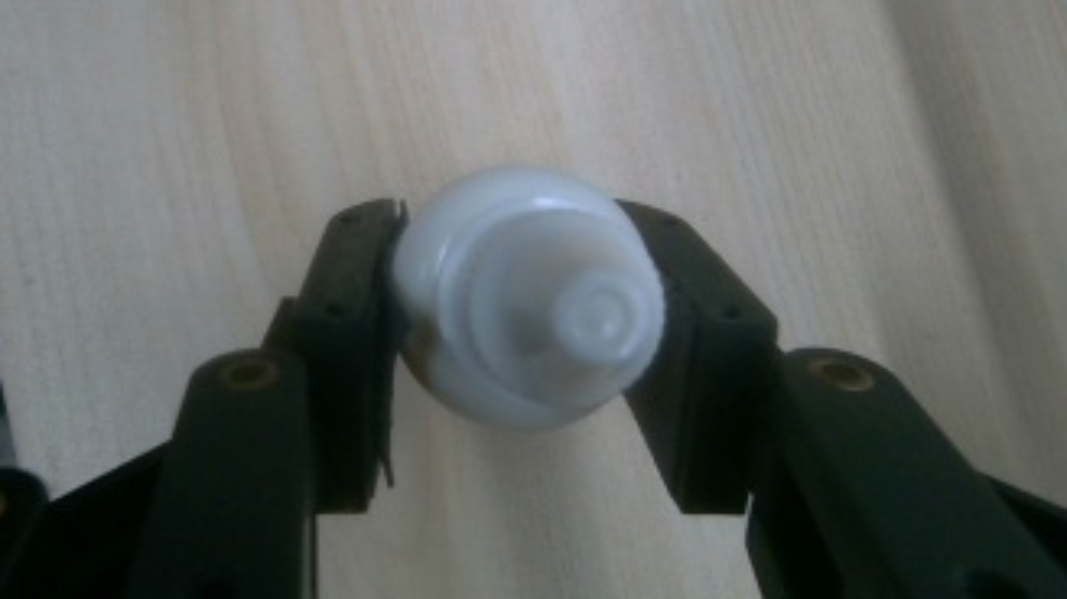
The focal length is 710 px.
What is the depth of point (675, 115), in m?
0.13
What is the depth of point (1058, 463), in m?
0.13
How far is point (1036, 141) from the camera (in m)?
0.13
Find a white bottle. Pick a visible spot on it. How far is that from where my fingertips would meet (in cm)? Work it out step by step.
Where the fingertips would meet: at (490, 249), depth ≈ 11.2 cm
White bottle: at (522, 314), depth ≈ 7.3 cm
Ahead = object depth - fingertip depth = 7.3 - 11.2 = -3.9 cm
Right of the fingertips ≈ 0.0 cm
Down from the fingertips ≈ 0.4 cm
Distance = sqrt(ahead^2 + right^2 + down^2) = sqrt((-3.9)^2 + 0.0^2 + 0.4^2) = 3.9 cm
